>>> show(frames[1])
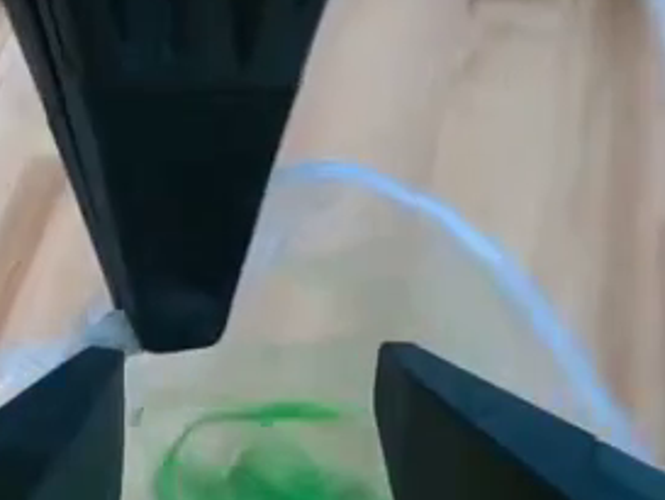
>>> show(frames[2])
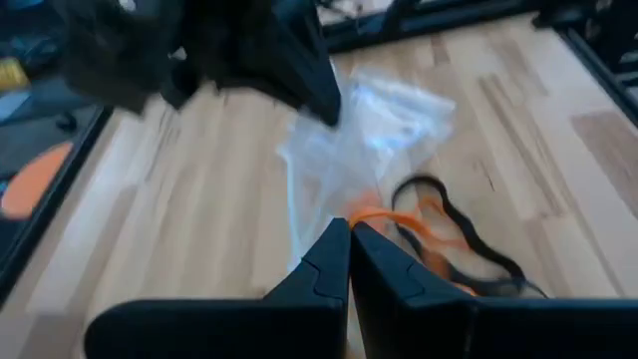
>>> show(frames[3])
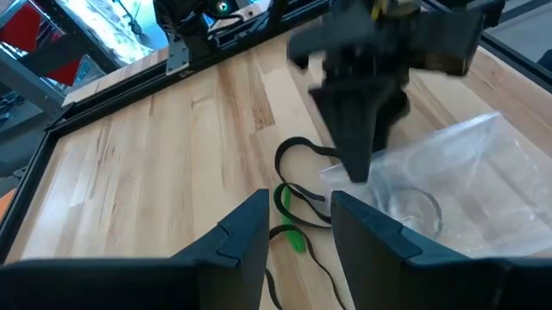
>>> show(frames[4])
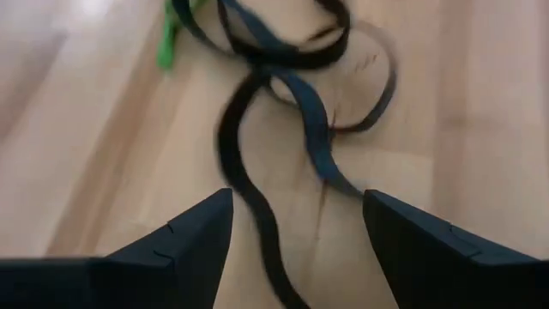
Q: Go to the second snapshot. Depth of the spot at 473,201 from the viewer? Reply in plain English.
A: The camera depth at the spot at 473,201 is 0.326 m.
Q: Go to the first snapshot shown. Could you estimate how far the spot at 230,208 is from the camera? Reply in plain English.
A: The spot at 230,208 is at a depth of 0.106 m.
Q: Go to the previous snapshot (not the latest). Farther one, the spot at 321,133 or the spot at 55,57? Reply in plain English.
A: Measured from the camera, the farther of the spot at 321,133 and the spot at 55,57 is the spot at 55,57.
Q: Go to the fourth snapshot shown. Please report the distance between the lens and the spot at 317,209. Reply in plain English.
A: Measured from the camera, the spot at 317,209 is 0.125 m away.
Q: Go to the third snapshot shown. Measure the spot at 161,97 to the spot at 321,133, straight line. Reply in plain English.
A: Measured in 3D, the distance from the spot at 161,97 to the spot at 321,133 is 0.345 m.
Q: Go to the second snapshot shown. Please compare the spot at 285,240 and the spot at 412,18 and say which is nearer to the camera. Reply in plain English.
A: Comparing the spot at 285,240 with the spot at 412,18, the nearer to the camera is the spot at 285,240.
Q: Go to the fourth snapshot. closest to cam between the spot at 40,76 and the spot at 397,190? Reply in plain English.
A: The nearer to the camera, of the spot at 40,76 and the spot at 397,190, is the spot at 397,190.
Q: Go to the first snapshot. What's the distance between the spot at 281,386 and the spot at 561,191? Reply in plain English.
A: Going straight from the spot at 281,386 to the spot at 561,191 covers 0.148 m.
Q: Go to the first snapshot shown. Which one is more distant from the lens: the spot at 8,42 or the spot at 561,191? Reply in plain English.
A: From the camera's viewpoint, the farther of the spot at 8,42 and the spot at 561,191 is the spot at 8,42.
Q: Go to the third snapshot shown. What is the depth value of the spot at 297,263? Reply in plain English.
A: The range from the camera to the spot at 297,263 is 0.266 m.
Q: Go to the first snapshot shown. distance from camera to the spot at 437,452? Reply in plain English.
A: The range from the camera to the spot at 437,452 is 0.089 m.
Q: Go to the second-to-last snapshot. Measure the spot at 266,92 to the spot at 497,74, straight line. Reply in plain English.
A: Taking depth into account, the spot at 266,92 and the spot at 497,74 are 0.294 m apart.
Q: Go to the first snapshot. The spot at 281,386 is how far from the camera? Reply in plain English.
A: The spot at 281,386 appears at a camera distance of 0.334 m.
